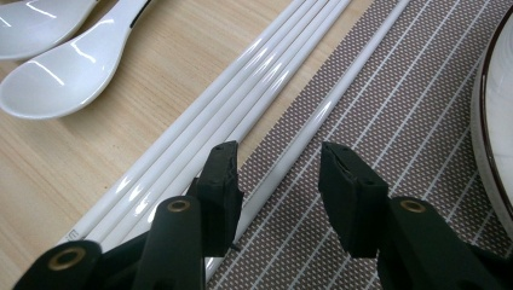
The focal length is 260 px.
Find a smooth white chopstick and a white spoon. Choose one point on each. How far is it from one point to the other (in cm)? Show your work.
Smooth white chopstick: at (253, 105), depth: about 13.4 cm
White spoon: at (50, 87), depth: about 13.1 cm
Gap in the image plane: about 10.3 cm
Depth gap = 13.4 - 13.1 = 0.3 cm
Distance = sqrt(gap in the image plane^2 + depth gap^2) = sqrt(10.3^2 + 0.3^2) = 10.3 cm
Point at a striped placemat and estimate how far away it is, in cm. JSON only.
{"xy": [399, 117], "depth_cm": 13.0}
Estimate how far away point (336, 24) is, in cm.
14.7
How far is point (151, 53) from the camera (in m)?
0.150
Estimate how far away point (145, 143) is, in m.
0.136
